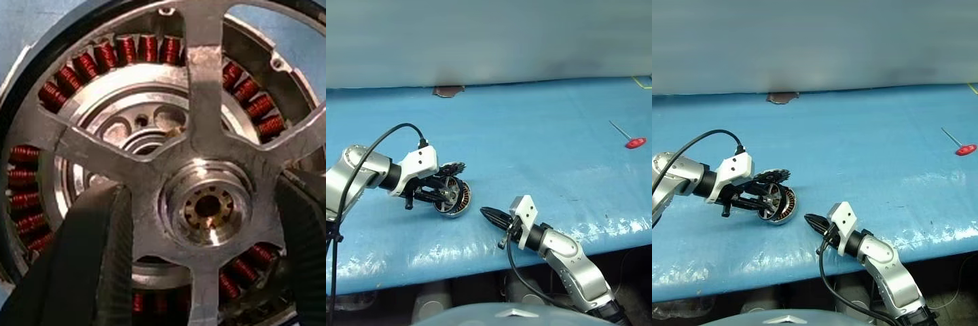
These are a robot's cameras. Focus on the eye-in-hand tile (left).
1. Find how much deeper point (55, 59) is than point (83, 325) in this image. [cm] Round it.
3
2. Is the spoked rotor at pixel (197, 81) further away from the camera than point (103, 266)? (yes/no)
yes
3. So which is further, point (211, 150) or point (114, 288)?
point (211, 150)
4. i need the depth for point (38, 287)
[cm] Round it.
7
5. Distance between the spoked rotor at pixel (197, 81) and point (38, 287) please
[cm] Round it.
4
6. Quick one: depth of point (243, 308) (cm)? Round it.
11
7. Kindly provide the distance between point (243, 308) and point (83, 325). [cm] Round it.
6
